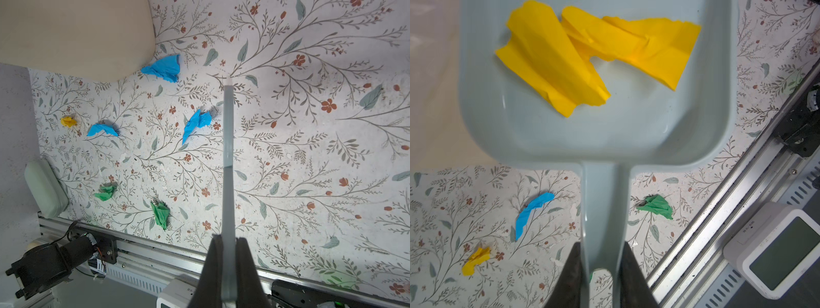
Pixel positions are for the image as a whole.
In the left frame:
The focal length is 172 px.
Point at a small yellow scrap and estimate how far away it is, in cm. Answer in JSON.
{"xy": [68, 121], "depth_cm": 47.3}
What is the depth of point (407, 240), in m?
0.226
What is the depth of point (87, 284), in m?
0.536
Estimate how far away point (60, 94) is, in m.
0.499
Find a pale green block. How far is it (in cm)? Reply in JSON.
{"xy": [45, 186], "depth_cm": 51.0}
